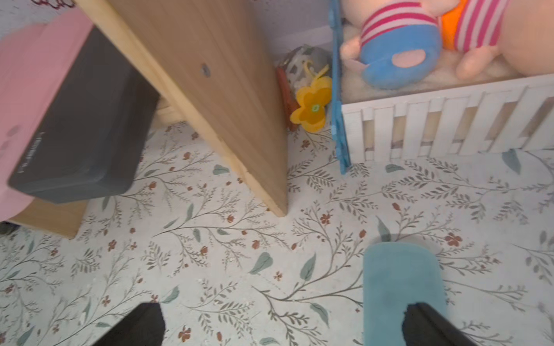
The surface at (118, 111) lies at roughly 15.4 cm from the camera.
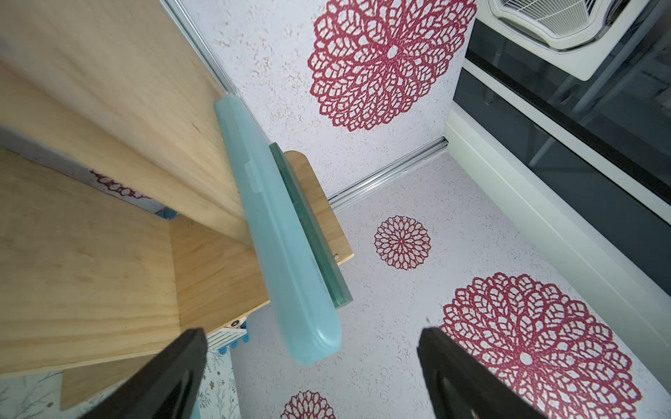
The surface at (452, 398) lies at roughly 7.6 cm from the camera.
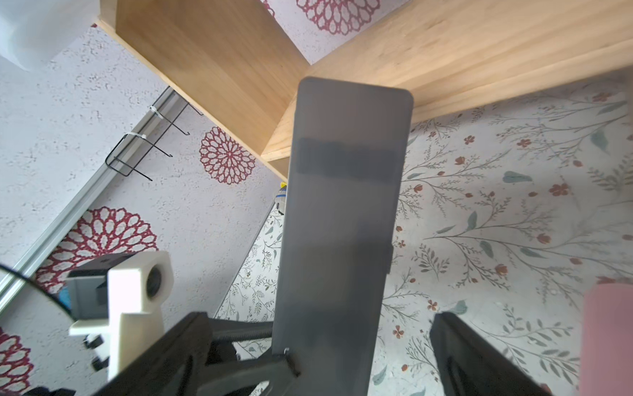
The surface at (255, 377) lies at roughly 16.5 cm from the camera.
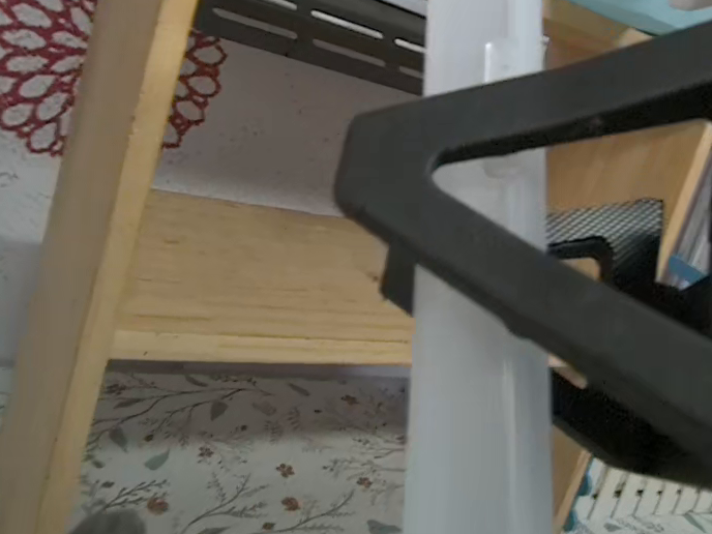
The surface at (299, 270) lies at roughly 49.8 cm from the camera.
